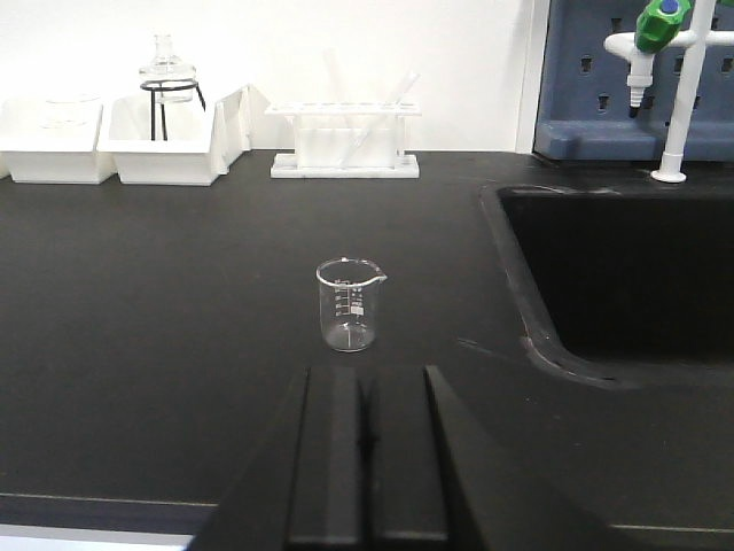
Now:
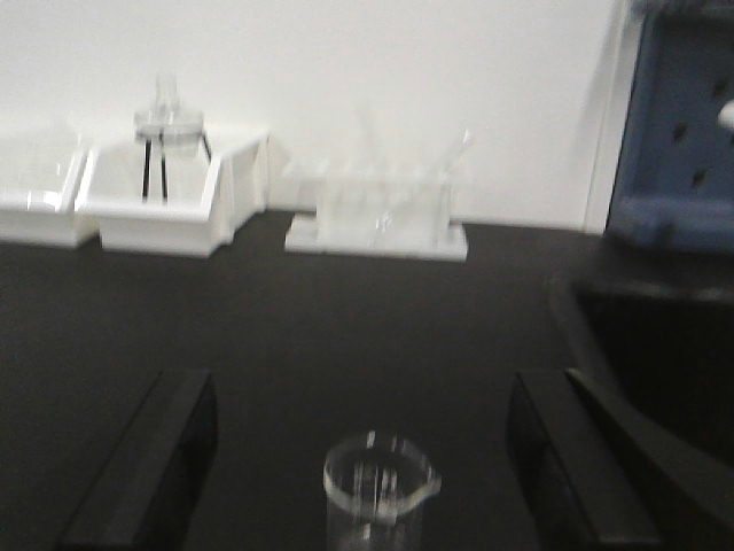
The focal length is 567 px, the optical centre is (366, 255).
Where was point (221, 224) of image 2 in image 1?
[218, 158]
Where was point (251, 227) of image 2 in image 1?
[241, 162]
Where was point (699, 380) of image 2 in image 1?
[599, 257]
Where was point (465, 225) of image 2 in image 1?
[418, 152]
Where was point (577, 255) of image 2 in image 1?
[507, 168]
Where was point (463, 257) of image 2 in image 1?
[416, 175]
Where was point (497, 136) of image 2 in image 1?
[441, 75]
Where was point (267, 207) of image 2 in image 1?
[252, 148]
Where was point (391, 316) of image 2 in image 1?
[359, 215]
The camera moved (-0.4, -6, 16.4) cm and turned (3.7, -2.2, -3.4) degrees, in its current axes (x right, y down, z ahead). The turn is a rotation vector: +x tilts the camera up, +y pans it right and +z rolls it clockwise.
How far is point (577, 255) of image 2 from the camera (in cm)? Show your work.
Match in image 1: (507, 168)
Lens distortion: small
Without the rotation = (507, 168) rotated by (-3.7, 2.2, 3.4) degrees = (533, 214)
Parallax in x = 533 - 577 = -44 px
Pixels from centre = 533 - 366 = 167 px
Depth = (focal length · move right - pixels from centre · move ahead) / parallax = (567 · (-0.4) - 167 · 16.4) / (-44) = (-226.8 - 2738.8) / (-44) = -2965.6 / (-44) = 67.4 cm
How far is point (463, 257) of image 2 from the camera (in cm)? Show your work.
Match in image 1: (416, 175)
Lens distortion: small
Without the rotation = (416, 175) rotated by (-3.7, 2.2, 3.4) degrees = (441, 216)
Parallax in y = 216 - 257 = -41 px
Pixels from centre = 216 - 255 = -39 px
Depth = (focal length · move down - pixels from centre · move ahead) / parallax = (567 · (-6) - (-39) · 16.4) / (-41) = (-3402 - (-639.6)) / (-41) = -2762.4 / (-41) = 67.4 cm
